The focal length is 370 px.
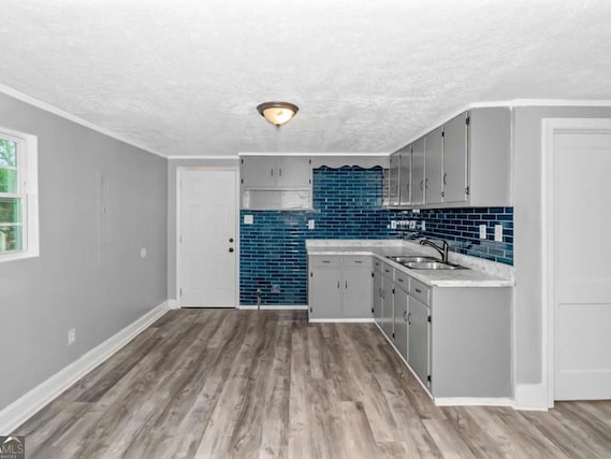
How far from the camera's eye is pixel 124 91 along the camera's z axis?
255cm

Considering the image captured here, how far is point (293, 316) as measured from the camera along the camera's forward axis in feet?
17.0

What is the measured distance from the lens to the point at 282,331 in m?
4.54

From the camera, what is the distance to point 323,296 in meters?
4.88

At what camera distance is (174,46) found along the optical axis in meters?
1.86

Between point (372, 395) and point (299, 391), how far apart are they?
58 cm

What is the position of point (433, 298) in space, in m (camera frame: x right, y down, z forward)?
(0.97, 0.52, 2.83)

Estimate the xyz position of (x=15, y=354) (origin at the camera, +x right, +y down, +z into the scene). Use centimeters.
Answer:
(-199, 85, 252)

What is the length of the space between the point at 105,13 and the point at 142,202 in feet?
10.8

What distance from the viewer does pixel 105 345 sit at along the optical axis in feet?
12.1

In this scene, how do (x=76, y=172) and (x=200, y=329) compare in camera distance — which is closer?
(x=76, y=172)

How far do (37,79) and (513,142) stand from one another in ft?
10.7

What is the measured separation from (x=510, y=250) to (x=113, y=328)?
3.82 metres

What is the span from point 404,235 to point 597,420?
3067 mm

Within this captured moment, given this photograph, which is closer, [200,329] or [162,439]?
[162,439]

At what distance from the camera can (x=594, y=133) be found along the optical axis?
2805 millimetres

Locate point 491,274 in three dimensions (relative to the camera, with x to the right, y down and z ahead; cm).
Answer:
(151, 37, 305)

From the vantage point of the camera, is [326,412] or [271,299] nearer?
[326,412]

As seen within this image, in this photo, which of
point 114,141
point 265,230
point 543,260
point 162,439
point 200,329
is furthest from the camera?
point 265,230

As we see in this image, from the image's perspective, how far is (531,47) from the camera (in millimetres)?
1891

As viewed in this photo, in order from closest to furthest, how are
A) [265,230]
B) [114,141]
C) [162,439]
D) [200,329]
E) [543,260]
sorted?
[162,439], [543,260], [114,141], [200,329], [265,230]

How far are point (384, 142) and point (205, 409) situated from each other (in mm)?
3319

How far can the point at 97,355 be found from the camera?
3.54 metres
